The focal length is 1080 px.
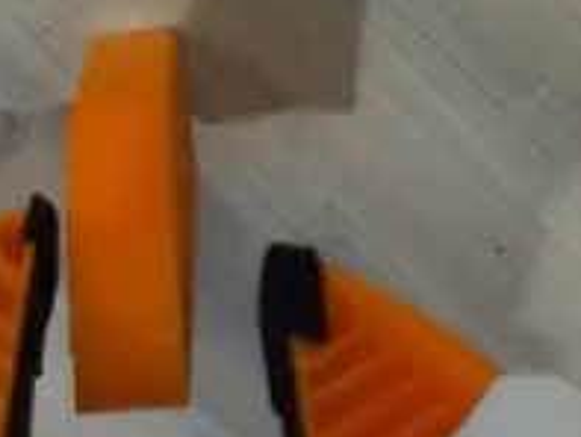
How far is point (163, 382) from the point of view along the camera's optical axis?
0.636 feet

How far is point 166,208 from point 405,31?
77 mm

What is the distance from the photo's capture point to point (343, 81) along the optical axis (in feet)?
0.811

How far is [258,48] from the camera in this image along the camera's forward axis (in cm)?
24.3

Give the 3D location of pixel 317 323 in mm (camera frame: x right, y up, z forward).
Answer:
(4, -17, 180)

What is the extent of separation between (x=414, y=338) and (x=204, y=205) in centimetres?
9.4

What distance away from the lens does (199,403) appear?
0.939 feet

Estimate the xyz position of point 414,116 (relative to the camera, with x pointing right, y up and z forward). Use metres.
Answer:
(0.028, 0.023, 0.253)

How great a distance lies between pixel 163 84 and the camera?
21.4 cm

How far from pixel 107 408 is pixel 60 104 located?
0.081 metres

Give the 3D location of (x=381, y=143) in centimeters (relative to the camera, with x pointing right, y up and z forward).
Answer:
(2.0, 1.7, 25.5)

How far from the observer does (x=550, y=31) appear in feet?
0.805

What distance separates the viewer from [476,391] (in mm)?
169

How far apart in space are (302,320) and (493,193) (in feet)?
0.319

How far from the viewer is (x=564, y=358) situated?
0.286m

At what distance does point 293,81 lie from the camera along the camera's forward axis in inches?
9.71
